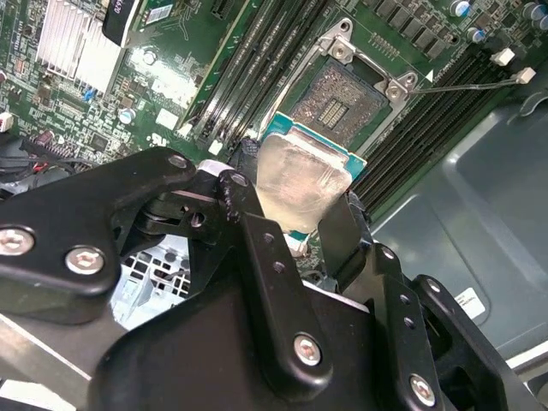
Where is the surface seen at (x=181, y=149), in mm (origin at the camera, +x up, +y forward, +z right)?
(41, 256, -68)

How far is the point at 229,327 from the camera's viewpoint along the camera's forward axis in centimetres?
6.7

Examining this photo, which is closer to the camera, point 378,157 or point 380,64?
point 380,64

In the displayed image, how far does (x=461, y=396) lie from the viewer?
0.089 meters

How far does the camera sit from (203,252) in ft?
0.354

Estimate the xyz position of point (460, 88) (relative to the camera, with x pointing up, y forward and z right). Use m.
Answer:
(0.076, 0.222, 0.124)

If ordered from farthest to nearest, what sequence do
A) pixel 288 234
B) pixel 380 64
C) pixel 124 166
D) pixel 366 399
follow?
pixel 380 64
pixel 288 234
pixel 124 166
pixel 366 399

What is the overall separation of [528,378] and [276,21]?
0.225 meters

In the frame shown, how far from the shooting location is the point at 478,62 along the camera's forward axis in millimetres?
213

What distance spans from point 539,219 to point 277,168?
0.144 metres

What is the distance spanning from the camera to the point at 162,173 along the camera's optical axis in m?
0.095

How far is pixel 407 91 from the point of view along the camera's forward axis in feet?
0.737

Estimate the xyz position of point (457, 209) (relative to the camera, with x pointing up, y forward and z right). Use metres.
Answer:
(-0.004, 0.223, 0.123)

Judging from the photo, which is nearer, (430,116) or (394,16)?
(394,16)

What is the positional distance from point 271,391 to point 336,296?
0.125 ft

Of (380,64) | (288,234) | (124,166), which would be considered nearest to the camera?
(124,166)

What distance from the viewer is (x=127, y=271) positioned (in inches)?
11.76

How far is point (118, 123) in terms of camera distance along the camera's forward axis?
0.802ft

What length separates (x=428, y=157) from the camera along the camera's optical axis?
0.825 ft

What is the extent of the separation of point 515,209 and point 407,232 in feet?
0.250

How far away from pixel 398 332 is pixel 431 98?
197 mm

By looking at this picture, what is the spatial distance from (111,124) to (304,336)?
0.233 meters

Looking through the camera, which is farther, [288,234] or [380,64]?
[380,64]
